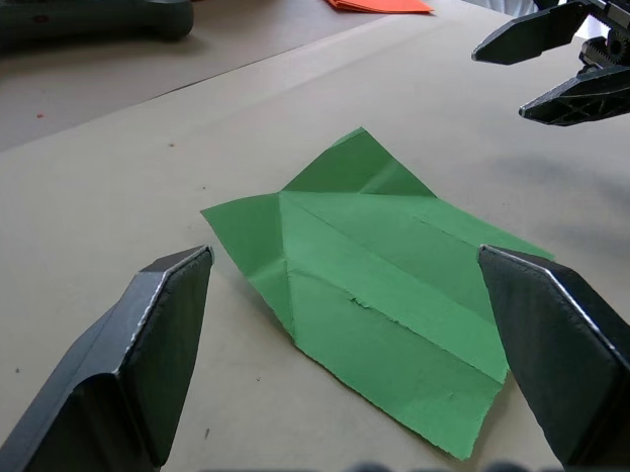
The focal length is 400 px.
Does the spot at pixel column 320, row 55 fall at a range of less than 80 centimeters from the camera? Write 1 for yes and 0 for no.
1
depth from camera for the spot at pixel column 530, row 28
26.0 centimeters
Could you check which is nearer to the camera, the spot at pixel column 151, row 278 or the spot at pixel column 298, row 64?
the spot at pixel column 151, row 278
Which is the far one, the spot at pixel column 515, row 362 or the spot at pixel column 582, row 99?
the spot at pixel column 582, row 99
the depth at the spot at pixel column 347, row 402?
16.1 centimeters
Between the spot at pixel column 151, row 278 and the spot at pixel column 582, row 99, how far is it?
25.5 centimeters
